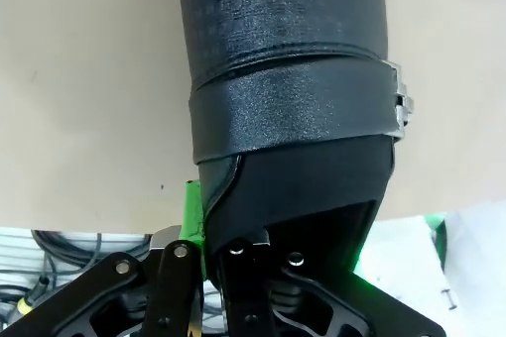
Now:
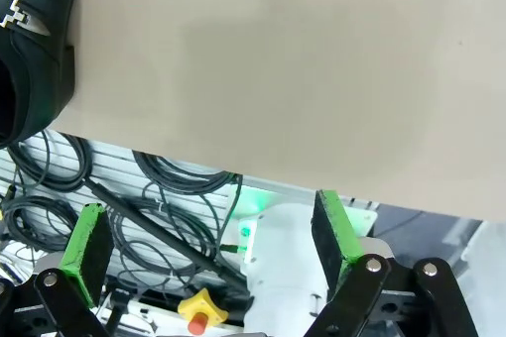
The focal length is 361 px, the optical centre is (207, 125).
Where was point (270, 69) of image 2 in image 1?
[503, 111]
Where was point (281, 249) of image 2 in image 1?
[403, 261]
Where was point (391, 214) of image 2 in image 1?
hidden
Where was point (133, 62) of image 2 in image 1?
hidden
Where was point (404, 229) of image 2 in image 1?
hidden
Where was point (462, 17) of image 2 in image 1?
out of view
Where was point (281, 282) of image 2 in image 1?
[420, 293]
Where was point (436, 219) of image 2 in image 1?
hidden
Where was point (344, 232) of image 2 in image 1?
on the gripper
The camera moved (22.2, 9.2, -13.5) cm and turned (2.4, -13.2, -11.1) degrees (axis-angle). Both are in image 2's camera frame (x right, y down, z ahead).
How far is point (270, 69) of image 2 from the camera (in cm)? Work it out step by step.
In image 1: (503, 111)
Lens distortion: too large to triangulate
Estimated depth ≈ 29.2 cm
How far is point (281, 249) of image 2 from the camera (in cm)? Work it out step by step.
In image 1: (403, 261)
Lens distortion: too large to triangulate
Estimated depth ≈ 49.4 cm
